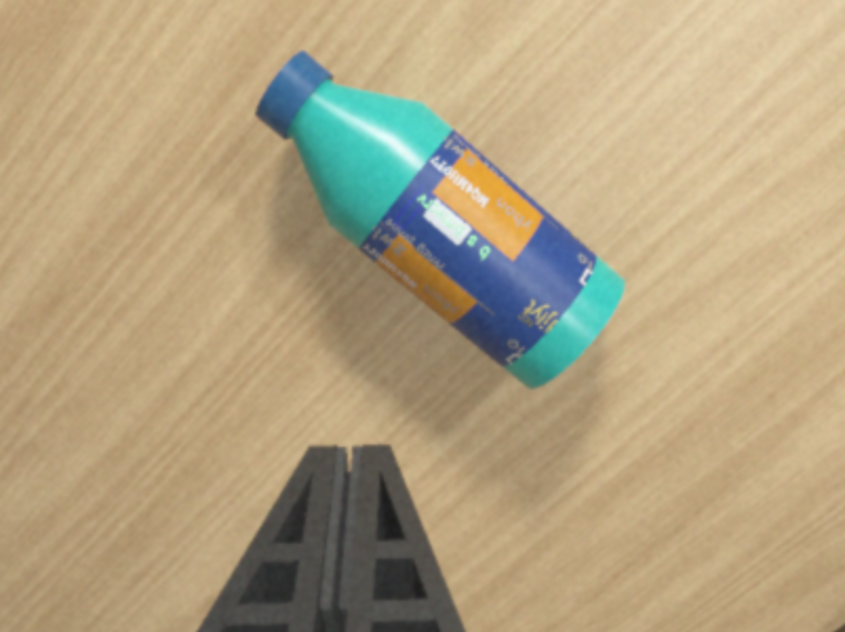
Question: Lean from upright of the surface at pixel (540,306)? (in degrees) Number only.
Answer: 83

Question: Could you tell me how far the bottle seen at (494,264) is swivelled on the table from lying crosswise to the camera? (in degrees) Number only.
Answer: 39

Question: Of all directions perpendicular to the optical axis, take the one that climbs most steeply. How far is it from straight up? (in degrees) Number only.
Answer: 75

